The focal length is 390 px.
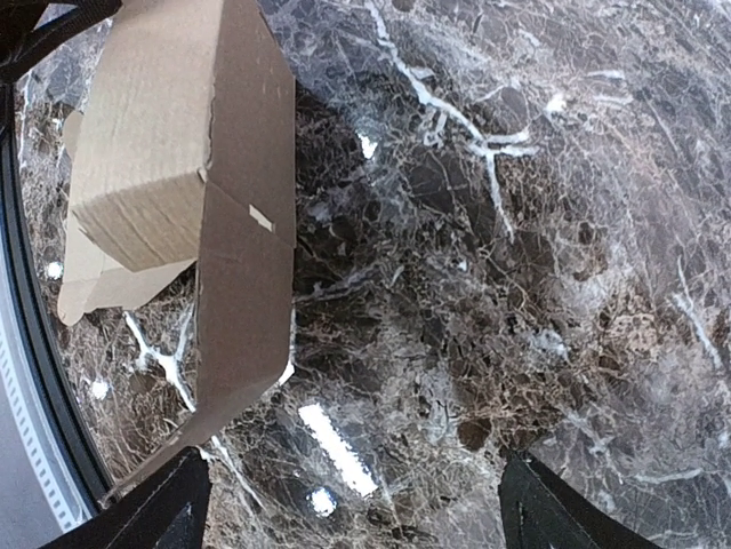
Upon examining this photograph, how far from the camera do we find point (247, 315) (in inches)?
5.40

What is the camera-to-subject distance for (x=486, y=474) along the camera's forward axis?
6.40 inches

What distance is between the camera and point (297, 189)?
20.7cm

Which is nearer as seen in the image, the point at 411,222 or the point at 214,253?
the point at 214,253

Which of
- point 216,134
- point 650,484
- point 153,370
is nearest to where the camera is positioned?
point 216,134

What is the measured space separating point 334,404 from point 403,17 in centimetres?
22.5

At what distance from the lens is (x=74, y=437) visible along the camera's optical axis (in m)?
0.24

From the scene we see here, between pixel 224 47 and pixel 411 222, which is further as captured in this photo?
pixel 411 222

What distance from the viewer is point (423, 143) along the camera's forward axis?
0.624ft

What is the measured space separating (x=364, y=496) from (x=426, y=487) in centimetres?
3.2

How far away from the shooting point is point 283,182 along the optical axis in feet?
0.61

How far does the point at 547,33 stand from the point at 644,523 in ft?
0.89

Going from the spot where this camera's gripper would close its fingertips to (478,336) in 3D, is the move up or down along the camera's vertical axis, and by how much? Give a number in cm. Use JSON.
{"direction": "up", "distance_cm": 2.4}

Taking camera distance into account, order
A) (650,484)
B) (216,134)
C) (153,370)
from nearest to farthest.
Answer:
(216,134)
(650,484)
(153,370)

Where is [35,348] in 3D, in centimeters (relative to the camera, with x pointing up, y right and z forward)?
(-6.6, -29.0, 27.0)

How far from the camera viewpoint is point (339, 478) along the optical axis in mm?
182

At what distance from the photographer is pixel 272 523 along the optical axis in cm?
18.9

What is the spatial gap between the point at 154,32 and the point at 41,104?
0.38m

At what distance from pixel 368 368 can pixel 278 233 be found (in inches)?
3.01

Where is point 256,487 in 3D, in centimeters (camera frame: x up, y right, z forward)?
(-12.0, -5.6, 19.4)

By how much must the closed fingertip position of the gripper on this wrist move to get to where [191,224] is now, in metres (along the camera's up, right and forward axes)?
(0.068, -0.054, 0.026)

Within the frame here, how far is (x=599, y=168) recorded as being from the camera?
0.16 m

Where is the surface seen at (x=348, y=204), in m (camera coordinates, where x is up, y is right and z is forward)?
(0.036, -0.003, 0.198)

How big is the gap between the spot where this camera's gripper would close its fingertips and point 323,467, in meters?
0.10

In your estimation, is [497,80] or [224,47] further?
[497,80]

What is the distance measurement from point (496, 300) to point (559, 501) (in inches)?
4.53

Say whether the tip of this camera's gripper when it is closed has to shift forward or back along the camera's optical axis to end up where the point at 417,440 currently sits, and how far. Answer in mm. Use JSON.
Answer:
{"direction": "forward", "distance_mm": 80}
